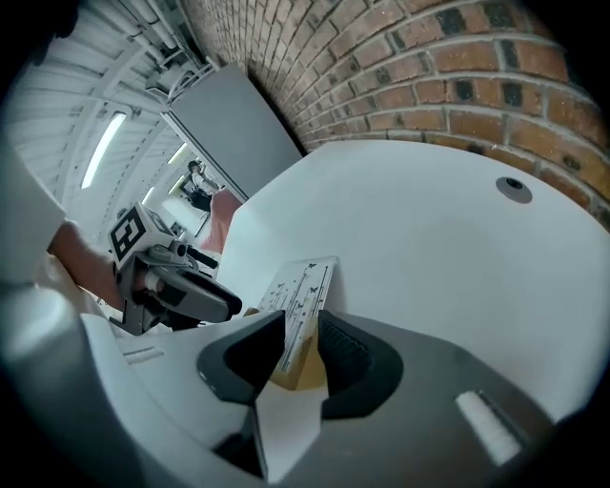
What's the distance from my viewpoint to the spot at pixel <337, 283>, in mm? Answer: 162 mm.
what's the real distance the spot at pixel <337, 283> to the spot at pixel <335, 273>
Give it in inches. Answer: 0.6 in.
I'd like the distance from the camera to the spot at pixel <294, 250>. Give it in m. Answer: 0.244 m.
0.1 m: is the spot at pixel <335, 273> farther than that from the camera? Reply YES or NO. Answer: YES.
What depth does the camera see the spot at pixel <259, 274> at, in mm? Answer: 256 mm.
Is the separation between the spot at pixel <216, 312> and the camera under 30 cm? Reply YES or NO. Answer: YES.
